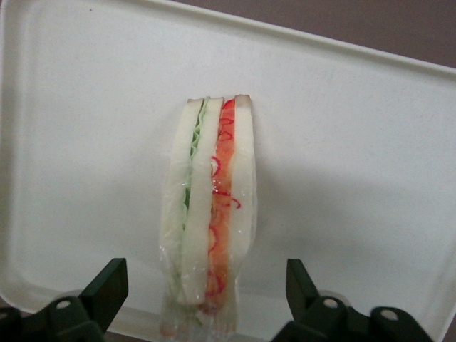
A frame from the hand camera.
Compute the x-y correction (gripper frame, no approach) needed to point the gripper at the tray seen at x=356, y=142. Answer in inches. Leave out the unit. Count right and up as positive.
[4.2, 2.7]
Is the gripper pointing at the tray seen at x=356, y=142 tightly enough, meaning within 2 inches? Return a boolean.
false
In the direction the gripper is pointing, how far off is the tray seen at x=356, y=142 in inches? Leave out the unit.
2.1
